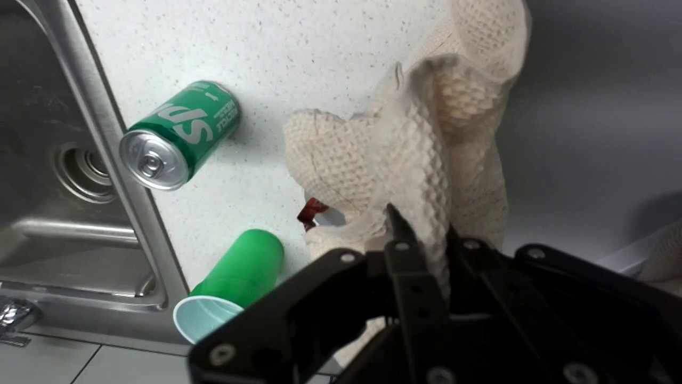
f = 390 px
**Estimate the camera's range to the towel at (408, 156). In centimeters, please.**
14 cm.

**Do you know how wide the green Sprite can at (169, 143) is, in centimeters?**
5 cm.

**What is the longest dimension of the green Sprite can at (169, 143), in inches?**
4 in.

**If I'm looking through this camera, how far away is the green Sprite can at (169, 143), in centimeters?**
28 cm.

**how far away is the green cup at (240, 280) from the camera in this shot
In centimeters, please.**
38 cm.

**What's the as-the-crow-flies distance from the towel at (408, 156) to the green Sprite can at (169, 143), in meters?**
0.21 m.

